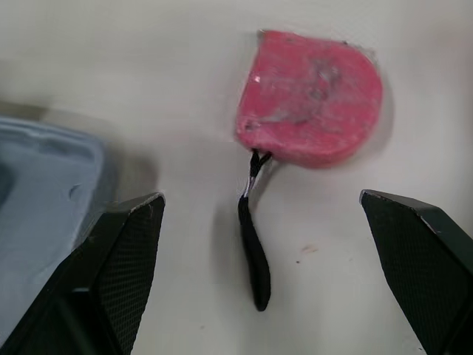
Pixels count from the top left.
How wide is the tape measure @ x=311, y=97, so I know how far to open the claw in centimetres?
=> roughly 6.1 centimetres
